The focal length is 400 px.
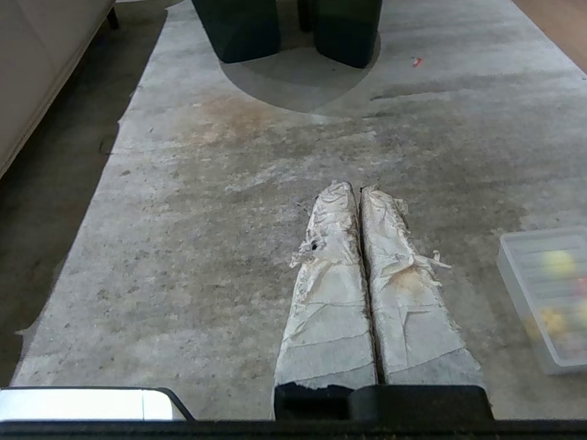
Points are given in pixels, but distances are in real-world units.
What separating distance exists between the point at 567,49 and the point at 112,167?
155.2 centimetres

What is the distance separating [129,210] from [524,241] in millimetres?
918

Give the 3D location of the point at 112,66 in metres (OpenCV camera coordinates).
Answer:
(-0.683, -0.581, 1.530)

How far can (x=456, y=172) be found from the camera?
969mm

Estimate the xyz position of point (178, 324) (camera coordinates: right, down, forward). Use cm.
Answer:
(-22.6, 20.6, 78.9)

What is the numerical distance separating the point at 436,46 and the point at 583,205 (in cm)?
81.8

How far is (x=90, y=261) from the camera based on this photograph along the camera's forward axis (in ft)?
3.023

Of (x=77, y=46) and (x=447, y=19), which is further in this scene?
(x=447, y=19)

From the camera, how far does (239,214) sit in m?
0.963

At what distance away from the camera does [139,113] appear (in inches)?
50.91

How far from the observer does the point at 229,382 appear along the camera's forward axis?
2.297ft

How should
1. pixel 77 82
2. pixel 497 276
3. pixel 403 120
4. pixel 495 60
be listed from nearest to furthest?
pixel 497 276
pixel 403 120
pixel 495 60
pixel 77 82

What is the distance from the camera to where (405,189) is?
94.9 cm

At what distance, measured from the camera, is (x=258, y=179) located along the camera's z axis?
1035 mm

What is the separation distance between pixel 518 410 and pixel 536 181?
0.562 m

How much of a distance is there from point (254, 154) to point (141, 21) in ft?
3.699

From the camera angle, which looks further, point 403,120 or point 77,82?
point 77,82

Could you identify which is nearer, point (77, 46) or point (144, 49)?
point (77, 46)

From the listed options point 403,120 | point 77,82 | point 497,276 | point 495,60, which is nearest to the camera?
point 497,276

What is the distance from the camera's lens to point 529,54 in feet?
4.251

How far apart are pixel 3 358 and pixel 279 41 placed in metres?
1.226

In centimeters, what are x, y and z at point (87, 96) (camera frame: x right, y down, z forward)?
(-70.8, -42.4, 139.9)

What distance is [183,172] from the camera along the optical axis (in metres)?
1.086
